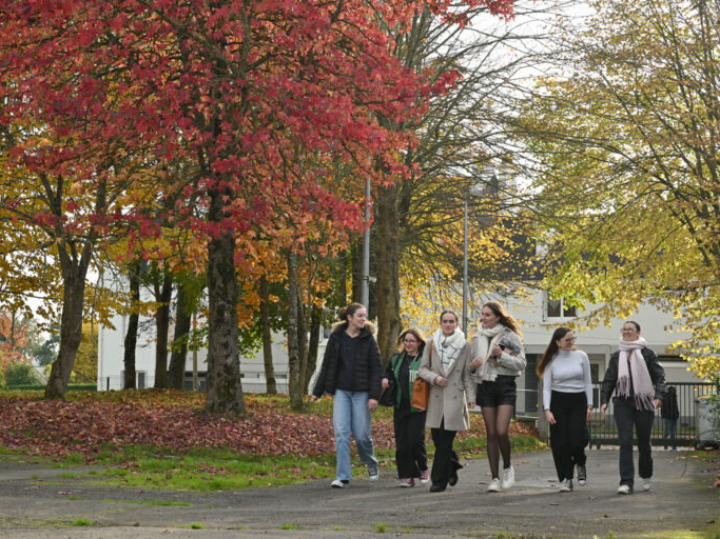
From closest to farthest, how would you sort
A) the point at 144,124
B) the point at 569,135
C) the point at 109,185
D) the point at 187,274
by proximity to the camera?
the point at 144,124 → the point at 109,185 → the point at 569,135 → the point at 187,274

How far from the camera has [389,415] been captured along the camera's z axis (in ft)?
75.2

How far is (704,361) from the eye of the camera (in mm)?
27019

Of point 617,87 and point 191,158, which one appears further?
point 617,87

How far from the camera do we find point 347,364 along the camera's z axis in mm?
11673

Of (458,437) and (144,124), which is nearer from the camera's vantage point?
(144,124)

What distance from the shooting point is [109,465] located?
42.7 feet

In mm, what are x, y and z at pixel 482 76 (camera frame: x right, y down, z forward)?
(2695, -4263, 23197)

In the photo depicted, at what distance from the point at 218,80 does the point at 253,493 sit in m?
5.88

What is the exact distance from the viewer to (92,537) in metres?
6.86

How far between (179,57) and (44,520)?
869 cm

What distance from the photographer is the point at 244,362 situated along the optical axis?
65751 millimetres

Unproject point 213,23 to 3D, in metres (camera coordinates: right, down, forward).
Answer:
(-1.88, -3.15, 13.52)

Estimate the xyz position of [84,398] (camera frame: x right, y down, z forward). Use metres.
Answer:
(-6.23, 2.92, 23.90)

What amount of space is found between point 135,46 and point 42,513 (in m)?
10.6

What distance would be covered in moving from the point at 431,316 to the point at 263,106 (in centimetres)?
2237

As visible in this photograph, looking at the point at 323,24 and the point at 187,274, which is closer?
the point at 323,24

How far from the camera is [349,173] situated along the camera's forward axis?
23237mm

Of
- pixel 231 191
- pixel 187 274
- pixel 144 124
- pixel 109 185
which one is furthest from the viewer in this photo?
pixel 187 274

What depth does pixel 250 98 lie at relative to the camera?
14201 millimetres

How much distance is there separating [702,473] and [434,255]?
44.1 ft

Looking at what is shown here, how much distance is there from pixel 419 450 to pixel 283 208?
260 inches

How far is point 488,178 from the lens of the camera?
25.1 m
